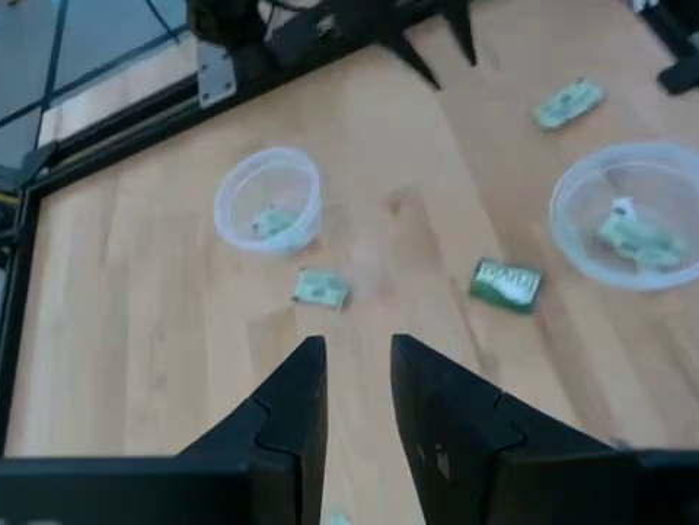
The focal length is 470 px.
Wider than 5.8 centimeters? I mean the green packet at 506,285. No
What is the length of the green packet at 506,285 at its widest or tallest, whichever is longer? 4.9 centimeters
